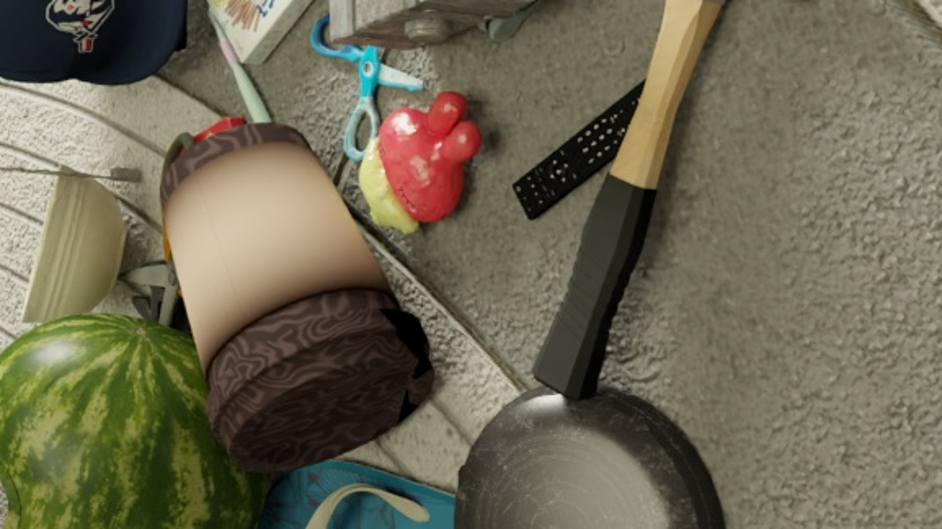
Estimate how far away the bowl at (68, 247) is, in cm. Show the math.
Edges: (85, 175), (46, 323)
Real size parallel to the image plane ≈ 14.2 cm
Apparent size = √((85 - 46)² + (323 - 175)²) = 153 px
Focal length ≈ 1500 px
Depth = focal length × real size / apparent size = 1500 × 14.2 / 153 = 139.2 cm
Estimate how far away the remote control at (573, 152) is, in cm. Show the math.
Edges: (513, 191), (644, 86)
Real size parallel to the image plane ≈ 11.6 cm
Apparent size = √((644 - 513)² + (191 - 86)²) = 168 px
Depth = focal length × real size / apparent size = 1500 × 11.6 / 168 = 103.6 cm
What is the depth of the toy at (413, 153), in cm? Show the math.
Edges: (409, 106), (409, 234)
Real size parallel to the image plane ≈ 9.6 cm
Apparent size = 234 - 106 = 128 px
Depth = focal length × real size / apparent size = 1500 × 9.6 / 128 = 112.5 cm
